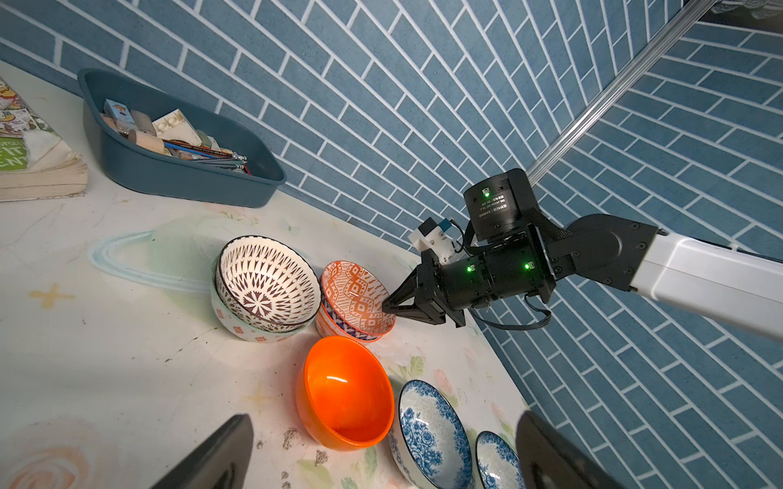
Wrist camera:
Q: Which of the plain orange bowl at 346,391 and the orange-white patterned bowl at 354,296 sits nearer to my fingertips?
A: the plain orange bowl
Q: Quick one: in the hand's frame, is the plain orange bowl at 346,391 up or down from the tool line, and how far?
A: 18.4 cm down
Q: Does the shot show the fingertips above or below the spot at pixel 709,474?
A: above
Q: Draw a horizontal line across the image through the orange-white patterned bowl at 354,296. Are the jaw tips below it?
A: yes
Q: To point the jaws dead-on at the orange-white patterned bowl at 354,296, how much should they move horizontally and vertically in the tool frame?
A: 4.2 cm left, 13.7 cm down
